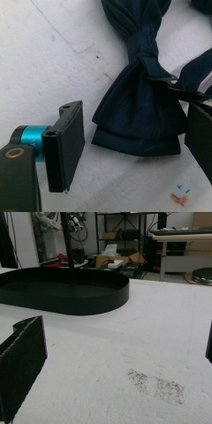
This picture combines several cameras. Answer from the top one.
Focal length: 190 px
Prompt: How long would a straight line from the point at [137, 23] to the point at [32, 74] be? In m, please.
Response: 0.071 m

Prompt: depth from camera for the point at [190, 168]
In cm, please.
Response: 10.8 cm

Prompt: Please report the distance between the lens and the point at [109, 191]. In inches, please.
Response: 4.1 in

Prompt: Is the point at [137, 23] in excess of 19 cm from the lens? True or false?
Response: False

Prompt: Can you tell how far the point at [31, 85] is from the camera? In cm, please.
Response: 12.1 cm

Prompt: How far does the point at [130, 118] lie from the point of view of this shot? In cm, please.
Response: 9.3 cm

